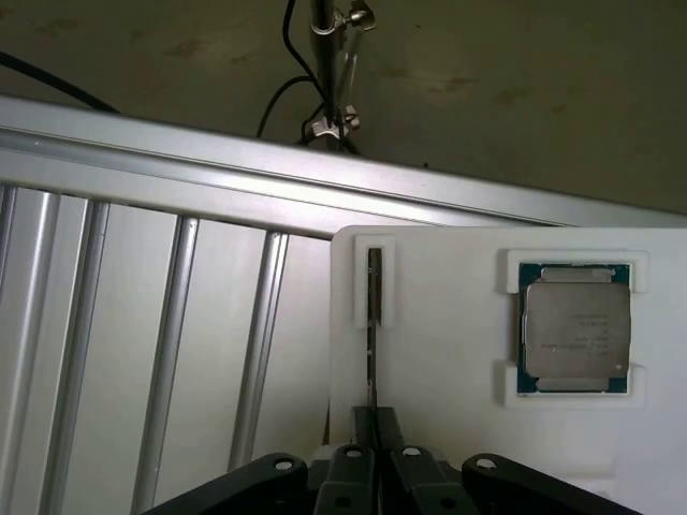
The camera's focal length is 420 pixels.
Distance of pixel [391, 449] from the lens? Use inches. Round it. 5 inches
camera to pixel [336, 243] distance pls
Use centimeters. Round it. 18 centimeters
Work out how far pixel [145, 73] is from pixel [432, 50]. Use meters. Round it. 0.72 meters
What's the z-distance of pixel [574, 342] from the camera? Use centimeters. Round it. 17 centimeters
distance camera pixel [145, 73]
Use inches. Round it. 41 inches
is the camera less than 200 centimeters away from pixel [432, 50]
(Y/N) Y
